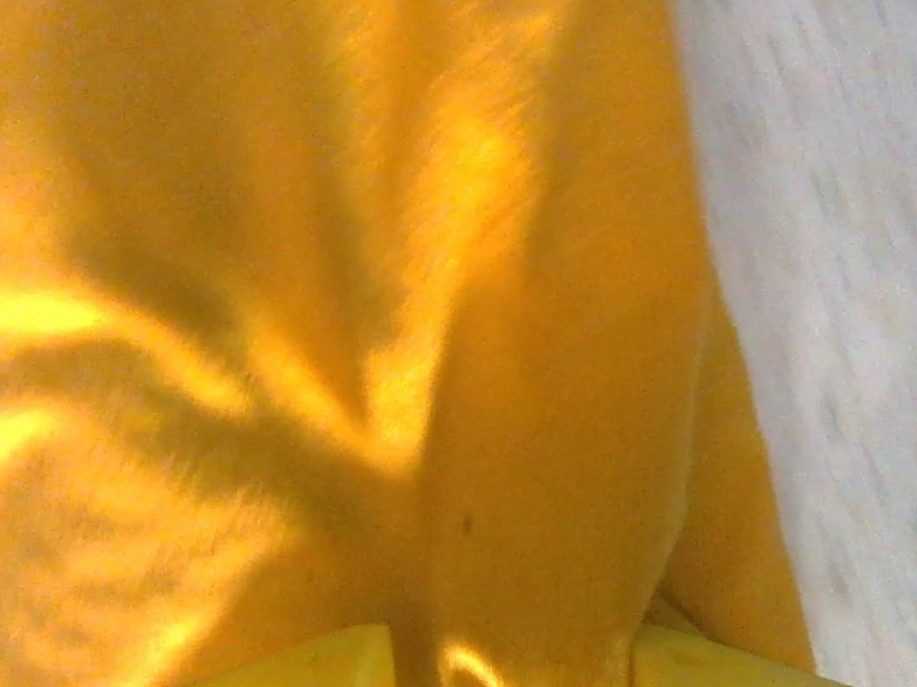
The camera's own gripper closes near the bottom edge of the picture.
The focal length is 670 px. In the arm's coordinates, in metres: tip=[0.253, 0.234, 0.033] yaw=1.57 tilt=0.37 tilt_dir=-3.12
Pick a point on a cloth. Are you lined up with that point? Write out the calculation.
Cloth: at (336, 326)
Going straight down, the gripper lands at: (502, 660)
Gap right in the picture ≈ -0.022 m
Gap up in the picture ≈ 0.047 m
Picture right, in the arm's axes = (cos(yaw), sin(yaw)) = (cos(1.57), sin(1.57)) = (0.001, 1.000)
Picture up, in the arm's axes = (-sin(yaw), cos(yaw)) = (-1.000, 0.001)
Move = gap right · picture right + gap up · picture up = -0.022 · (0.001, 1.000) + 0.047 · (-1.000, 0.001) = (-0.047, -0.022) m
New position = tip + move = (0.253, 0.234) + (-0.047, -0.022) = (0.206, 0.212) m
Distance to move = √((-0.047)² + (-0.022)²) = 0.052 m
Lined up (within 0.02 m)? 0.052 ≥ 0.02, so no
